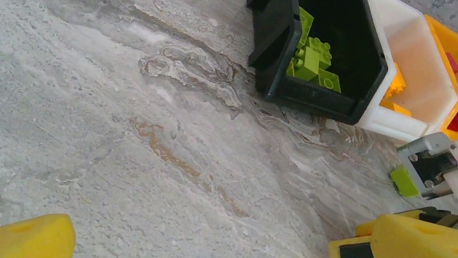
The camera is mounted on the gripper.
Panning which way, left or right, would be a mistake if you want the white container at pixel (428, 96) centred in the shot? left
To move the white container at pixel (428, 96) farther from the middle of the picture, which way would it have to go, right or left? right
